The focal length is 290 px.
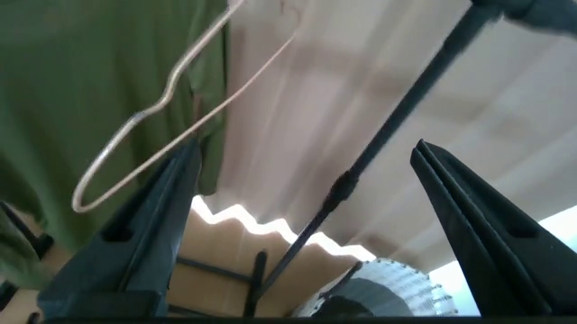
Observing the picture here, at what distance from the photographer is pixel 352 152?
2.866 ft

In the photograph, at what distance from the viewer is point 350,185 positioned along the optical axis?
1.529 feet

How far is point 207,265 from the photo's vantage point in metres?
1.06

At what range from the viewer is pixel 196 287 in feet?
3.30

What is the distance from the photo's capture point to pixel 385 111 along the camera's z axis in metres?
0.73
